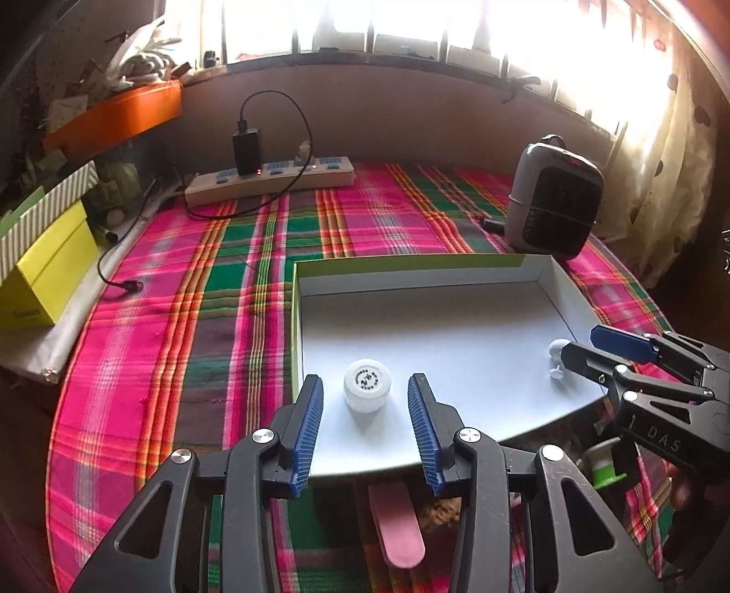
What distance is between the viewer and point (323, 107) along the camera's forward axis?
16.18 inches

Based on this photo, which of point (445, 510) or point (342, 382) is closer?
point (445, 510)

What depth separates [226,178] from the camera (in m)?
0.350

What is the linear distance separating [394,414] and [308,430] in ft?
0.278

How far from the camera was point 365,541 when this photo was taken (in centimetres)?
11.0

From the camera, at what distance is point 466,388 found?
17.4cm

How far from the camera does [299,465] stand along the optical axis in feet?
0.236

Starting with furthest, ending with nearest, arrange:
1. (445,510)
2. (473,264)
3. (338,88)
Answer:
(338,88) > (473,264) > (445,510)

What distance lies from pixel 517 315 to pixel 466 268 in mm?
62

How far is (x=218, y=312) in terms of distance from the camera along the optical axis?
0.207m

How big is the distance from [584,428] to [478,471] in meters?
0.168

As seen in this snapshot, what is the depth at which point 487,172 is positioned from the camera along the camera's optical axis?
512 mm

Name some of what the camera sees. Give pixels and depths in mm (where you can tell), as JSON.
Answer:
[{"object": "yellow box", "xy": [41, 269]}, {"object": "pink-and-green plaid cloth", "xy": [183, 319], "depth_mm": 199}, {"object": "power strip", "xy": [269, 183], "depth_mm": 351}, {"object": "pink stick", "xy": [397, 520], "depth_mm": 102}, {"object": "knob", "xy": [558, 349]}, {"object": "shallow white box", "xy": [411, 265], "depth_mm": 216}]

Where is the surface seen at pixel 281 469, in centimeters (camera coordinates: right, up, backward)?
(-2.4, -4.6, -6.9)

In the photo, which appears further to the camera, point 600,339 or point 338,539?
point 600,339

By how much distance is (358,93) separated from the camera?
1.310 feet

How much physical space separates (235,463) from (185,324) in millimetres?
177

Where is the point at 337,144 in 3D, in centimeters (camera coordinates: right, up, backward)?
(-5.0, 31.3, -46.5)
